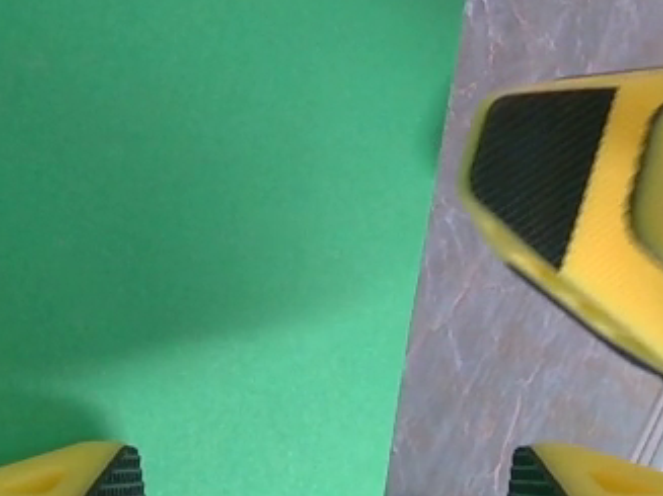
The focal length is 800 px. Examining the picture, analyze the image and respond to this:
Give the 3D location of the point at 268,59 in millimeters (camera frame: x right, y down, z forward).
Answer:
(-9, -27, 114)

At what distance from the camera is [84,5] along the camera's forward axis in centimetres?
9.5

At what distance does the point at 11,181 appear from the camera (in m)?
0.094

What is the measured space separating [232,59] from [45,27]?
27mm

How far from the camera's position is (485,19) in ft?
0.836

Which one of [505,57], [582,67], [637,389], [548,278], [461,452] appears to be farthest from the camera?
[637,389]

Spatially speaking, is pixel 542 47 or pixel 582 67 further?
pixel 582 67

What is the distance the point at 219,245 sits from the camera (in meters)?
0.115

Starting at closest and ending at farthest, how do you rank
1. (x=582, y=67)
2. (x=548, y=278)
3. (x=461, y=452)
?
(x=548, y=278), (x=461, y=452), (x=582, y=67)

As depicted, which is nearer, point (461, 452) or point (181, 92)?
point (181, 92)

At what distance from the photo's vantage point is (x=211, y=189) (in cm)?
11.2

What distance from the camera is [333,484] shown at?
0.142 meters

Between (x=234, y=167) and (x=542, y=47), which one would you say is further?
(x=542, y=47)

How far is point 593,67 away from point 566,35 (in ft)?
0.141

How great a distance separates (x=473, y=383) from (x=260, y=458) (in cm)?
17.7

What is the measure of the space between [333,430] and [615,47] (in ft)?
1.022

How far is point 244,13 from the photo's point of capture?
0.358 feet

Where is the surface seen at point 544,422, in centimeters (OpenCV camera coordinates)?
(9.9, 8.0, 37.9)

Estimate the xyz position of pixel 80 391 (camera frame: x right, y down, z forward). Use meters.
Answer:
(-0.033, 0.019, 0.106)

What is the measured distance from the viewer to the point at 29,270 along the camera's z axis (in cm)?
9.8

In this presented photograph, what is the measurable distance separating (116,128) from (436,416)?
19.5 cm

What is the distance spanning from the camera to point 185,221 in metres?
0.111

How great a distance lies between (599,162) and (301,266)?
0.157 feet
